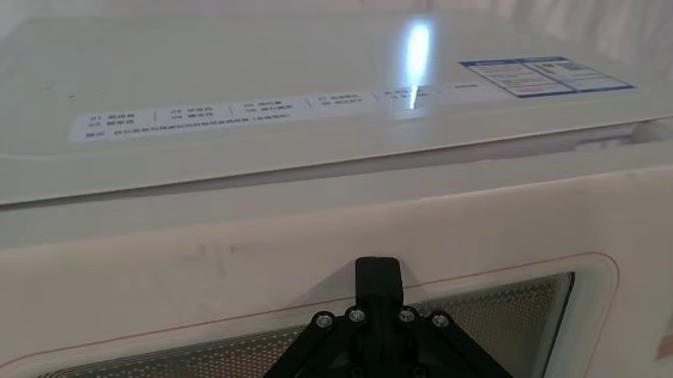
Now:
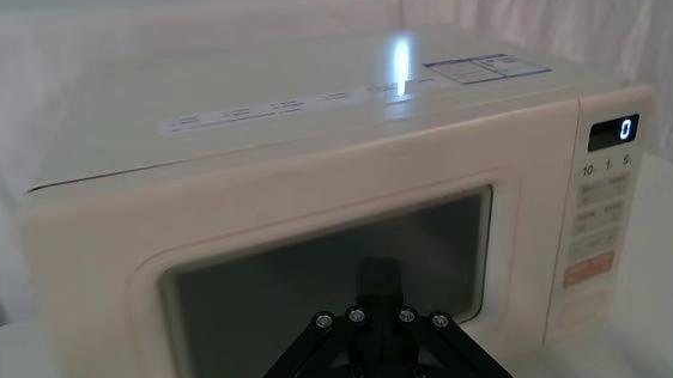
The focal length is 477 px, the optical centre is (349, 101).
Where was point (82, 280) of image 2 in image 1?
out of view
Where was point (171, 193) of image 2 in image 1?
[44, 258]
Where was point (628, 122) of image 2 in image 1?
out of view
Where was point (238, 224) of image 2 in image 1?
[164, 305]
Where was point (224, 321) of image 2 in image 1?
out of view
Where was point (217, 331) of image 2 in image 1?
out of view
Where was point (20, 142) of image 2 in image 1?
out of view
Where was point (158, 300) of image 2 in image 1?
out of view
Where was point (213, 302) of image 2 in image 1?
out of view
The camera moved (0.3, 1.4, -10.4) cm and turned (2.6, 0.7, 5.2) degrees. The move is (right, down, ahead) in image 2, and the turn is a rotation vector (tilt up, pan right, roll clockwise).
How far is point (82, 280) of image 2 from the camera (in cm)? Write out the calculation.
Match in image 1: out of view, so can't triangulate
Depth: about 23.5 cm
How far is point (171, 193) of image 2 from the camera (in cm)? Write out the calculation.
Match in image 1: (44, 258)
Lens distortion: small
With the camera's turn undone = (44, 258) rotated by (-2.6, -0.7, -5.2) degrees = (47, 312)
Shift in x = 47 - 171 = -124 px
Pixels from centre = 47 - 349 = -302 px
Depth = (focal length * move right - pixels from centre * move ahead) / shift = (477 * 0.3 - (-302) * (-10.4)) / (-124) = (143.1 - 3140.8) / (-124) = -2997.7 / (-124) = 24.2 cm
